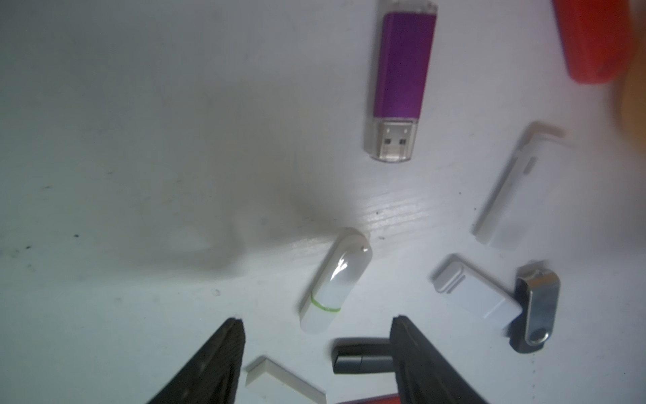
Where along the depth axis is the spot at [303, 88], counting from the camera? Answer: Estimated at 83 millimeters.
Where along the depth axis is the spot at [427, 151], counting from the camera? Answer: Estimated at 96 millimeters.
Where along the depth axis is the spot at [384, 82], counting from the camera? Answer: Estimated at 79 millimeters.
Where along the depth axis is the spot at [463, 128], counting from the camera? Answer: Estimated at 93 millimeters.
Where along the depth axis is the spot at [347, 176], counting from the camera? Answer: Estimated at 97 millimeters.
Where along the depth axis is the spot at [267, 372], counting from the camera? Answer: Estimated at 132 millimeters.
